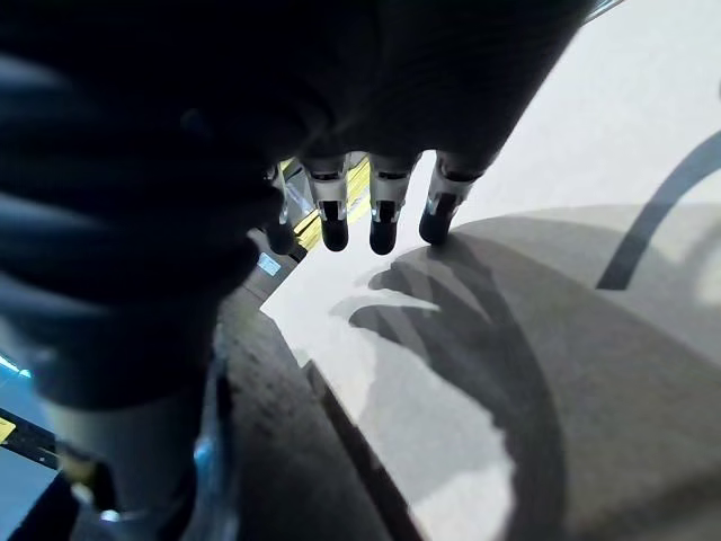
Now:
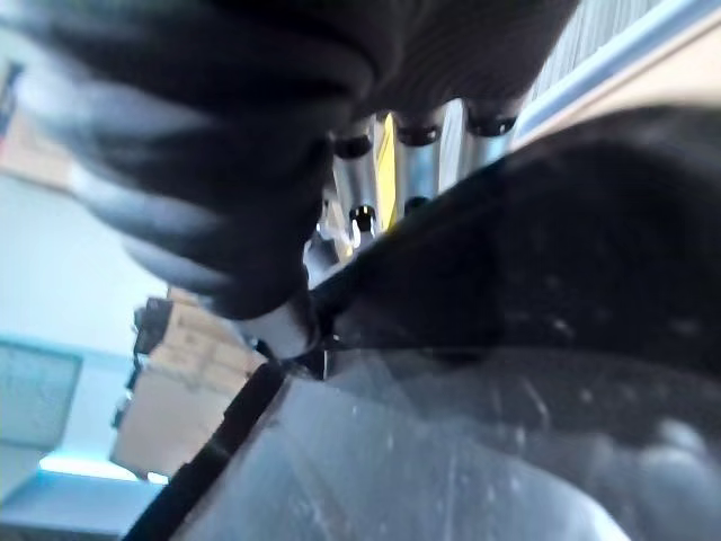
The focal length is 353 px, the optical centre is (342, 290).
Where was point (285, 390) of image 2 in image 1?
out of view
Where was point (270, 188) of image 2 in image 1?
on the gripper
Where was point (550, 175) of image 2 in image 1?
moved
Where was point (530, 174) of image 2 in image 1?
moved
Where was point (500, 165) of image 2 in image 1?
moved
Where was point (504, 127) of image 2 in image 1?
on the gripper
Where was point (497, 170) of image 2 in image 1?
moved
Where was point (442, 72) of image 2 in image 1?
on the gripper
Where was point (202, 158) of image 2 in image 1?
on the gripper
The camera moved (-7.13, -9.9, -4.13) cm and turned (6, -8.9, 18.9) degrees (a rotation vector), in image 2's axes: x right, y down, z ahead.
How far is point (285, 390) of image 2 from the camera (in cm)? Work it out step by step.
Same point in image 1: out of view, so can't triangulate
Estimated depth ≈ 13.3 cm
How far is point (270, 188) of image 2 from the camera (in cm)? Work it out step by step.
Same point in image 1: it moves with the camera, so can't triangulate
Estimated depth ≈ 6.5 cm
